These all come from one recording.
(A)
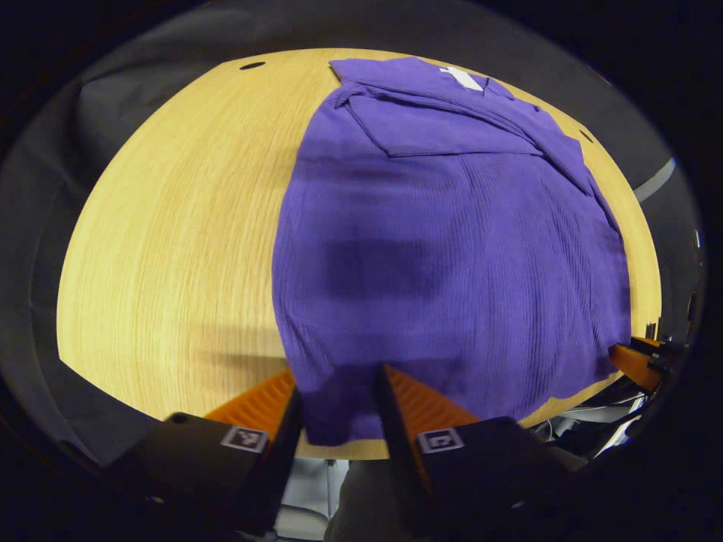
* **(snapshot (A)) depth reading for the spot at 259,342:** 146 millimeters
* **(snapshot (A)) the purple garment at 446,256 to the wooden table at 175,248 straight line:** 219 millimeters
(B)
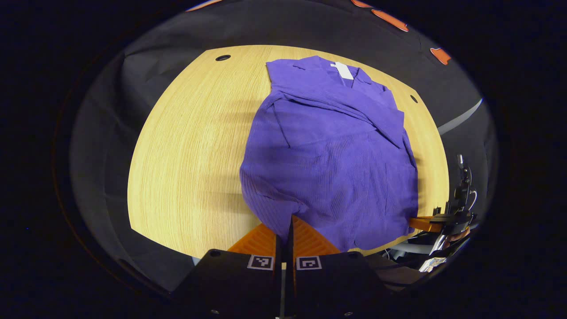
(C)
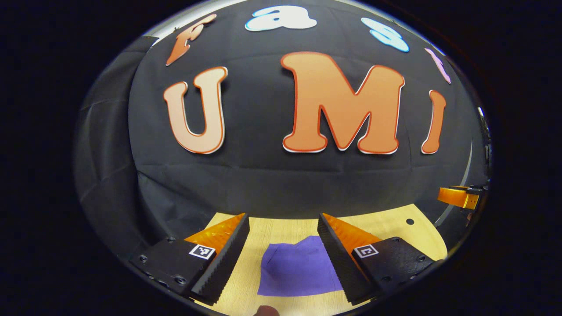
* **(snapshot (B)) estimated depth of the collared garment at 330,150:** 266 millimeters
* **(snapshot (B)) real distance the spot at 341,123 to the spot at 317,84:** 146 millimeters
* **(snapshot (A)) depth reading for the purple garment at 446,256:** 165 millimeters
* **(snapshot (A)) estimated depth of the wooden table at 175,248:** 160 millimeters
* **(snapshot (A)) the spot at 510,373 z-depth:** 140 millimeters
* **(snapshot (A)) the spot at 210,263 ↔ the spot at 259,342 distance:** 79 millimeters
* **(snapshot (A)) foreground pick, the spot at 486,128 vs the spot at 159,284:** the spot at 159,284
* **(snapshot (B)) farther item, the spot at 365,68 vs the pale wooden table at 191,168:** the spot at 365,68
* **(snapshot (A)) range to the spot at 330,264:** 160 millimeters
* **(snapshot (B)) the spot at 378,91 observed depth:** 357 millimeters
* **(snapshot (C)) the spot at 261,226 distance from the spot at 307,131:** 529 millimeters
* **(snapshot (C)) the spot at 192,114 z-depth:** 399 millimeters
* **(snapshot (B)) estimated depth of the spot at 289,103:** 292 millimeters
